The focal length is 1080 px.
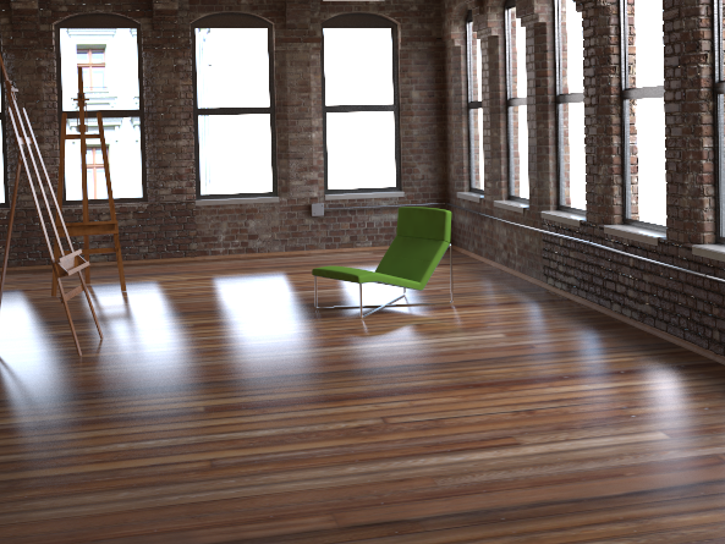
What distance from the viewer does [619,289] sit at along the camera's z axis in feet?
26.5

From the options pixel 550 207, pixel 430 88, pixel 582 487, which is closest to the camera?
pixel 582 487

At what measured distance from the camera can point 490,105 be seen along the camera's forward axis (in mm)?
11124

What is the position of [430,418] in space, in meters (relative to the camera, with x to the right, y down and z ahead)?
(0.36, 0.75, 5.68)

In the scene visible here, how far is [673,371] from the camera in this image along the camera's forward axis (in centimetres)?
643

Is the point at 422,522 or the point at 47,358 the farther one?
the point at 47,358

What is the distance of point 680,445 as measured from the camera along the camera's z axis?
197 inches

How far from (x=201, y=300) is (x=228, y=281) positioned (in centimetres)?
109

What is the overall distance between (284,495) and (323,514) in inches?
11.5

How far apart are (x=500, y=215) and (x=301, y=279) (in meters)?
2.11

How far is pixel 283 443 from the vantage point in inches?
212

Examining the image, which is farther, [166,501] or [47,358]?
[47,358]

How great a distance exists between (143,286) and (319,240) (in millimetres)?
2732

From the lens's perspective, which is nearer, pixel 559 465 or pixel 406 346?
pixel 559 465

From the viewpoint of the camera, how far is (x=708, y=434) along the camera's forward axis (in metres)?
5.16

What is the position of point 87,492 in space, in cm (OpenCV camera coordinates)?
(-115, 92, 484)

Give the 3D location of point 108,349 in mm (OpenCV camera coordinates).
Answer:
(-1756, 521, 7844)

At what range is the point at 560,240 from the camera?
928cm

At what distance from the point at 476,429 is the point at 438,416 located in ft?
1.07

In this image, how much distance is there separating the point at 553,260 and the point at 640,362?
2891 mm

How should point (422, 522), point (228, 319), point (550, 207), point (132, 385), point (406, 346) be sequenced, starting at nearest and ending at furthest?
point (422, 522) → point (132, 385) → point (406, 346) → point (228, 319) → point (550, 207)

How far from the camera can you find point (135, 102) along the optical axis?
12.5 m

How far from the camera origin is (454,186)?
12.8 metres
